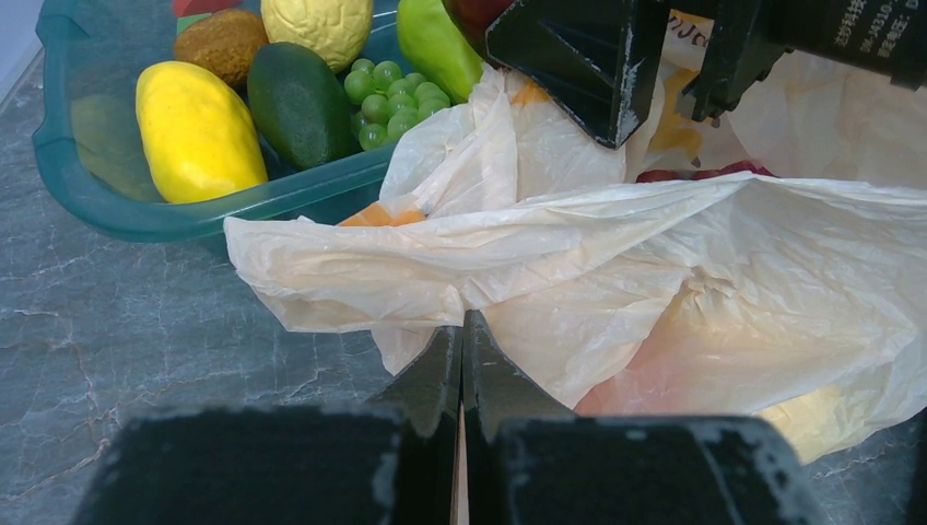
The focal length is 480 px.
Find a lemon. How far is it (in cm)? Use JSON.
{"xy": [323, 24], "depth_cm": 30.3}
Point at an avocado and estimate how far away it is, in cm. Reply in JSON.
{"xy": [297, 98], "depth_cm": 26.9}
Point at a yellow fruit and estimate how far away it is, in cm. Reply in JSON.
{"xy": [201, 144], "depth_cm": 25.2}
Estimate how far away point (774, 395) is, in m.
0.159
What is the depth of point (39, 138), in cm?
21.4
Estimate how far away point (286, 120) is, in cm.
26.8
